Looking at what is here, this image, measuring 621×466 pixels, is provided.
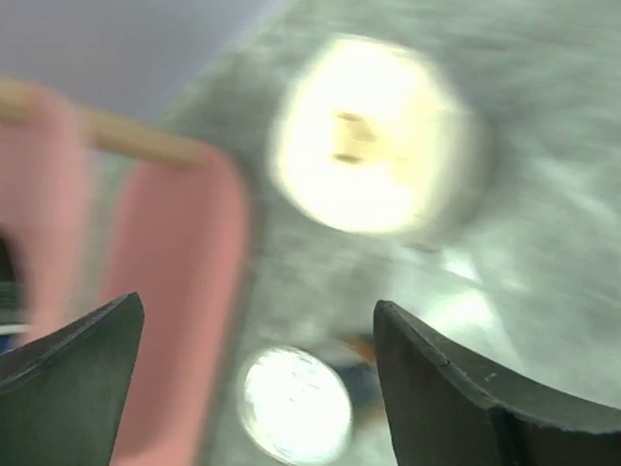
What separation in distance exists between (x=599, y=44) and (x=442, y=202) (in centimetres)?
14.9

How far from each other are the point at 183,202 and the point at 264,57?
0.513ft

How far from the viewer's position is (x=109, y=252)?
509mm

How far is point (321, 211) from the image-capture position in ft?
0.965

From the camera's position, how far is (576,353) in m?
0.322

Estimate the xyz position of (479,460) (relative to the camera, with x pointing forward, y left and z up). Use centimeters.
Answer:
(7.4, -2.5, -3.4)

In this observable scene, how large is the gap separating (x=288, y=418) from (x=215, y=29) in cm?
36.7

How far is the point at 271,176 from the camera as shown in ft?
1.469

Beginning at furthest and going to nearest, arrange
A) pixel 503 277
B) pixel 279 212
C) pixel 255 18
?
pixel 255 18
pixel 279 212
pixel 503 277

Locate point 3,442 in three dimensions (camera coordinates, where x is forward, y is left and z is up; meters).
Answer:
(0.072, 0.048, -0.033)

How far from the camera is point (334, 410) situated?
11.18 inches

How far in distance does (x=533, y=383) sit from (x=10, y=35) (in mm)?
450

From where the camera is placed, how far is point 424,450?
0.328 ft

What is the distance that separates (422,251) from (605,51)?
17.4 cm

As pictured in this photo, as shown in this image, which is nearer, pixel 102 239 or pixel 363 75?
pixel 363 75

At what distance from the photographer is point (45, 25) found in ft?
1.273

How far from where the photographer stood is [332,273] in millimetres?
410

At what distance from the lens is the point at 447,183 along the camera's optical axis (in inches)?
11.94

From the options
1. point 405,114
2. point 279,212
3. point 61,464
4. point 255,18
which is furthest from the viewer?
point 255,18

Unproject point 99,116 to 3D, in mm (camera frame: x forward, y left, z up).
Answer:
(370, 164, 91)

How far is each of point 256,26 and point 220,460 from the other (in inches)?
16.40

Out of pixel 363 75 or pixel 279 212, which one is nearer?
pixel 363 75

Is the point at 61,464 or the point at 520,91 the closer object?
the point at 61,464
